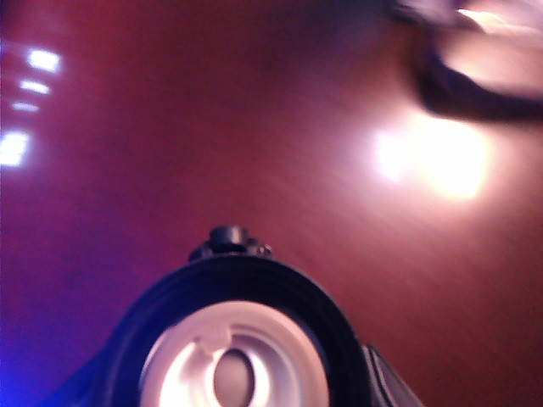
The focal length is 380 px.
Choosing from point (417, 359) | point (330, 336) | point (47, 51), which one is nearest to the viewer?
point (330, 336)

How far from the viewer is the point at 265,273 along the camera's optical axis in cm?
9.9

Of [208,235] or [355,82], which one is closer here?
[208,235]

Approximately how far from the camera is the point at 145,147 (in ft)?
0.496

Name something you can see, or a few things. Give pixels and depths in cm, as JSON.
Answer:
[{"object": "black thermos bottle cap", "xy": [233, 280], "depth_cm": 10.0}]

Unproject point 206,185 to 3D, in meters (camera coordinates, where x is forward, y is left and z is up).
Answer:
(0.147, 0.027, 0.006)

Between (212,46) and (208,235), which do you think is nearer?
(208,235)

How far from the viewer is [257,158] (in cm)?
15.3

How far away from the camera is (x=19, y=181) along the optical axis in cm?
14.2

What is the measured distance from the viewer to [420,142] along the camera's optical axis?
161 mm

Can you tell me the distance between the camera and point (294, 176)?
0.151 metres

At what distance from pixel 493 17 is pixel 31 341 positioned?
0.769 feet

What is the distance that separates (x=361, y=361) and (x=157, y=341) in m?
0.051

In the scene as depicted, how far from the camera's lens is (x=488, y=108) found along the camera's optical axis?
170mm

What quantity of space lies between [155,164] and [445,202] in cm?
11.4

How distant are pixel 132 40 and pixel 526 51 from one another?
181mm

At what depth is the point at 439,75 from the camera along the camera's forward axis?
168mm

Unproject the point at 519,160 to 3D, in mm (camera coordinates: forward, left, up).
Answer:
(162, -101, 17)
